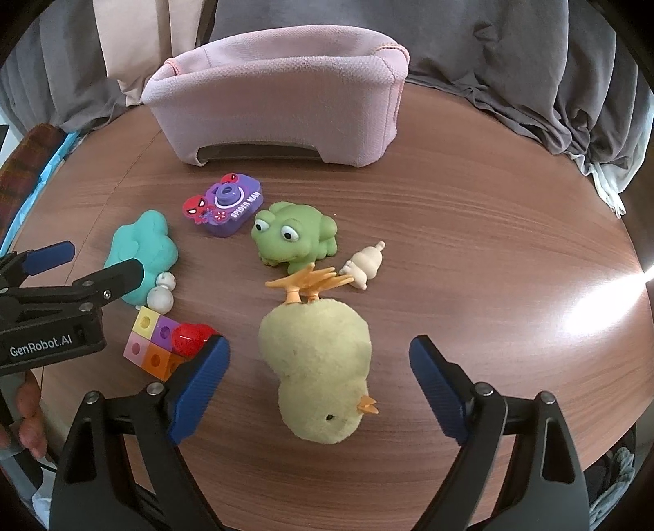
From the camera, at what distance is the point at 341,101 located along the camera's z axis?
0.497ft

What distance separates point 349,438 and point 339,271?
0.11 m

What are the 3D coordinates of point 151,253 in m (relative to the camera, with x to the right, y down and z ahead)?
(-0.133, -0.010, 0.164)

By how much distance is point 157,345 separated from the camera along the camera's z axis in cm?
13.3

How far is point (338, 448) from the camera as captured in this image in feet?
0.42

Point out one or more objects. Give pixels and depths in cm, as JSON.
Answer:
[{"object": "pink fabric bin", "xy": [282, 114], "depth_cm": 16.8}, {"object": "yellow plush chick", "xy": [315, 368], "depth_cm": 10.5}]

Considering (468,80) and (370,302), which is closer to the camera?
(370,302)

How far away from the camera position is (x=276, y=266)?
0.18m

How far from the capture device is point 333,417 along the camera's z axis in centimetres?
10.0

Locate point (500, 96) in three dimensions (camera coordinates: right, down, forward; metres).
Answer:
(0.320, -0.304, 0.287)

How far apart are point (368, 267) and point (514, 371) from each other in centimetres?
14.6

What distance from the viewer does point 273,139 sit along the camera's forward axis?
7.71 inches

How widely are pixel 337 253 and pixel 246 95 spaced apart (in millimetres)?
139

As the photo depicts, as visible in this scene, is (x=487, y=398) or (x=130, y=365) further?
(x=130, y=365)

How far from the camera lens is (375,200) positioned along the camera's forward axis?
8.23 inches

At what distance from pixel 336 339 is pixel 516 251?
0.628ft

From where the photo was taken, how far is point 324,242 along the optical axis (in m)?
0.18

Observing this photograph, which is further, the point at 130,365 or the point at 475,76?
the point at 475,76
